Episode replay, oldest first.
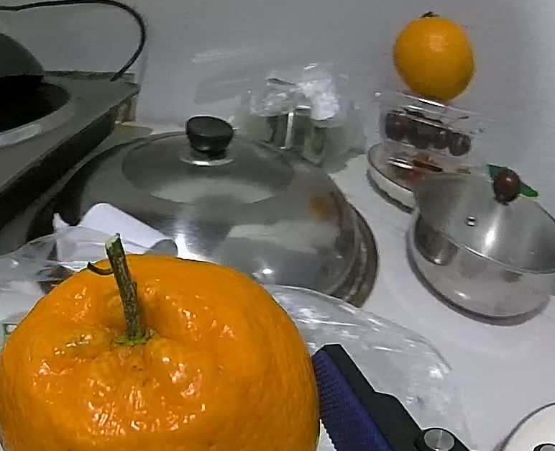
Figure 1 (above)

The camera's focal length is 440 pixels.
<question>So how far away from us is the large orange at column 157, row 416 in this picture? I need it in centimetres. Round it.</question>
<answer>7</answer>
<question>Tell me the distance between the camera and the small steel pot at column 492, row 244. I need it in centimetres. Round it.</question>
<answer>34</answer>
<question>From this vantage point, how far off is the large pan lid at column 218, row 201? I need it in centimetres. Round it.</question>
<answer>35</answer>
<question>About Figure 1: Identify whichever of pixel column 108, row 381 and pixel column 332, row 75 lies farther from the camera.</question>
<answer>pixel column 332, row 75</answer>
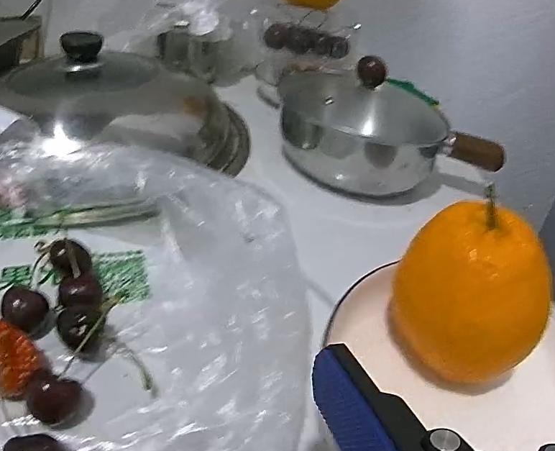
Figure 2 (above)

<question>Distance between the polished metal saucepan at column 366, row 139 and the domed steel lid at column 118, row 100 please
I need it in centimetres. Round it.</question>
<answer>21</answer>
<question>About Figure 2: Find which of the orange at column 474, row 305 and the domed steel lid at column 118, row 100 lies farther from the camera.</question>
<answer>domed steel lid</answer>
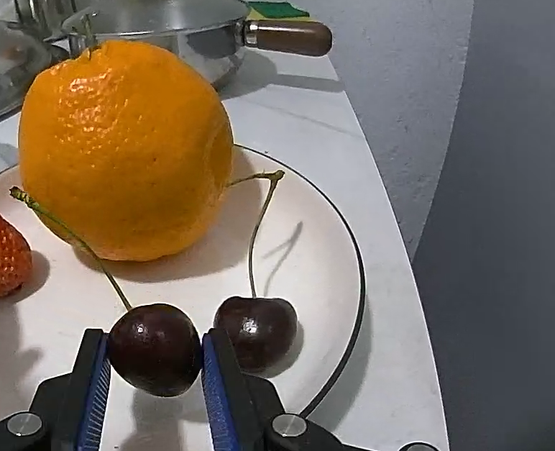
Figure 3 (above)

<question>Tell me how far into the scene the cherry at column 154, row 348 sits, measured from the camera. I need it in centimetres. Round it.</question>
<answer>11</answer>
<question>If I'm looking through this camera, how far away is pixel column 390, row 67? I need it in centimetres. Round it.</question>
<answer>66</answer>
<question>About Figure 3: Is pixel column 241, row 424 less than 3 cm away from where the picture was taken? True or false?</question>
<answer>False.</answer>
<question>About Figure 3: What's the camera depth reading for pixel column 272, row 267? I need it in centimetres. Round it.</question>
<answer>20</answer>
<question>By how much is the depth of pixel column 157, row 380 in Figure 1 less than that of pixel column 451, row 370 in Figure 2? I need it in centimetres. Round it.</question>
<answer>13</answer>
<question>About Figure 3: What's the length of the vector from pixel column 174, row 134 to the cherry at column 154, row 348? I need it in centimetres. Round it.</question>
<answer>8</answer>
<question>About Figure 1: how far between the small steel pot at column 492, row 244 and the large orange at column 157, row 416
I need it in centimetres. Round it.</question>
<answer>33</answer>
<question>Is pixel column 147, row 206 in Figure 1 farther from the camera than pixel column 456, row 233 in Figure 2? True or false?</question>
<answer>True.</answer>
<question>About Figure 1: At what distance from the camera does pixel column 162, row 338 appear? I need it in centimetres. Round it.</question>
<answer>9</answer>
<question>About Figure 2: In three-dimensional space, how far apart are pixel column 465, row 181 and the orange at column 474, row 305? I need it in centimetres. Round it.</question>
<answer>31</answer>
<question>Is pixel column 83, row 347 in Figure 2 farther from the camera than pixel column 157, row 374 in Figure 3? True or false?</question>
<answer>True.</answer>
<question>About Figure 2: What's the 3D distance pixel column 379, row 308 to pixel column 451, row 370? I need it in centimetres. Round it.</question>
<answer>7</answer>
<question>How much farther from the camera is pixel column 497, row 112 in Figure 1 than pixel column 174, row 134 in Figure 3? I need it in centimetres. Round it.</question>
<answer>45</answer>
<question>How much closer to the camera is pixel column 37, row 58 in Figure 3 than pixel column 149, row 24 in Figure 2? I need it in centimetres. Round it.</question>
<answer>11</answer>
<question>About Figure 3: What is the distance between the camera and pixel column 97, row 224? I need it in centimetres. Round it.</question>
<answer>15</answer>
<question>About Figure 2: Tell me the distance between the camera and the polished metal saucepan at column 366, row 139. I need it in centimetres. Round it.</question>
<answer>35</answer>
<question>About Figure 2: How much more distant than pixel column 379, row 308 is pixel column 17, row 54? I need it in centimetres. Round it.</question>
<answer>24</answer>
